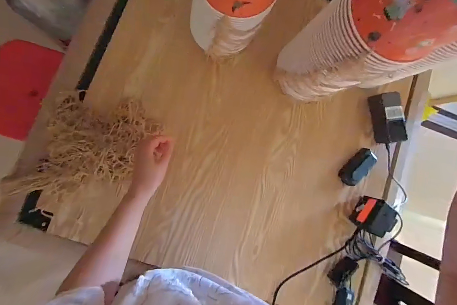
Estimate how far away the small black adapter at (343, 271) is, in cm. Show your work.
Edge pixels: (355, 259), (333, 284)
Physical size ≈ 8.3 cm
Size in the image = √((355 − 333)² + (284 − 259)²) = 33 px
Focal length ≈ 240 px
Distance = focal length × physical size ÷ size in the image = 240 × 8.3 ÷ 33 = 60.4 cm
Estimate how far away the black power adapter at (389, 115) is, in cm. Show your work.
Edge pixels: (382, 93), (392, 143)
Physical size ≈ 13.3 cm
Size in the image = √((392 − 382)² + (143 − 93)²) = 51 px
Distance = focal length × physical size ÷ size in the image = 240 × 13.3 ÷ 51 = 62.6 cm
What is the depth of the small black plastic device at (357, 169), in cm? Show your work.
Edge pixels: (372, 152), (342, 183)
Physical size ≈ 11.4 cm
Size in the image = √((372 − 342)² + (183 − 152)²) = 43 px
Distance = focal length × physical size ÷ size in the image = 240 × 11.4 ÷ 43 = 63.6 cm
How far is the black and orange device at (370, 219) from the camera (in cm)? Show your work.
Edge pixels: (355, 205), (393, 227)
Physical size ≈ 10.9 cm
Size in the image = √((393 − 355)² + (227 − 205)²) = 44 px
Distance = focal length × physical size ÷ size in the image = 240 × 10.9 ÷ 44 = 59.5 cm
